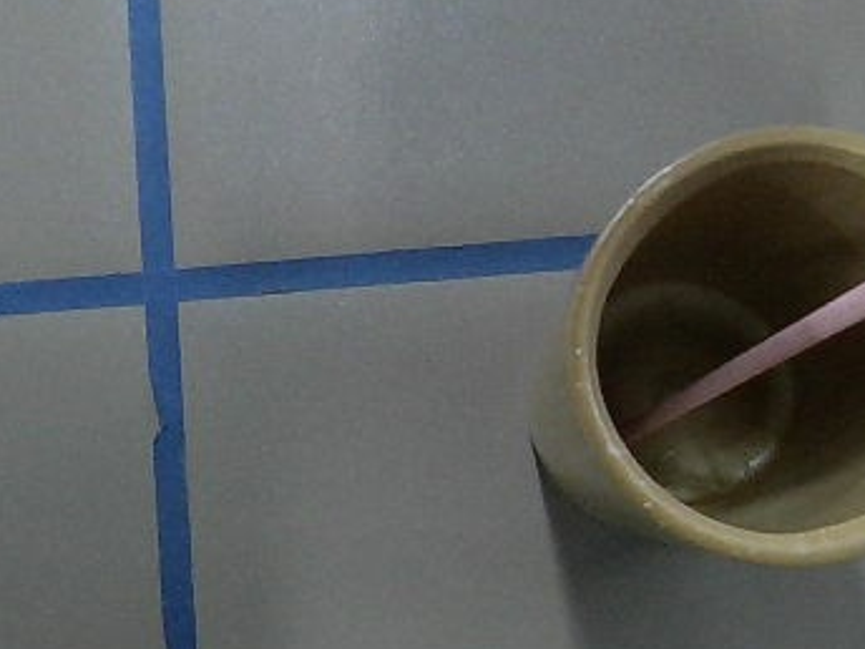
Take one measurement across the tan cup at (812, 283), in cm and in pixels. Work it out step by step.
Real size: about 8.2 cm
Endpoints: (724, 551), (862, 136)
Apparent size = sqrt((862 - 724)^2 + (551 - 136)^2) = 437 px
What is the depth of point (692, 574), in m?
0.343
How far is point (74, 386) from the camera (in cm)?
35.6
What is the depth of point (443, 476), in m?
0.348
